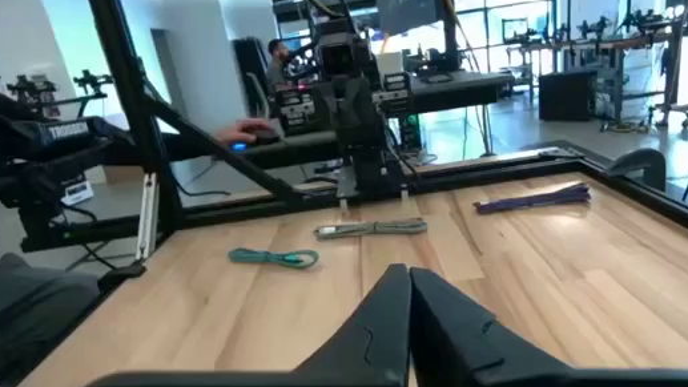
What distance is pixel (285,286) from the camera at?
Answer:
20in
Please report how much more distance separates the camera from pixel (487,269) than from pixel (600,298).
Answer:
3in
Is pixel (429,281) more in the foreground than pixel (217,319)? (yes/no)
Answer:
yes
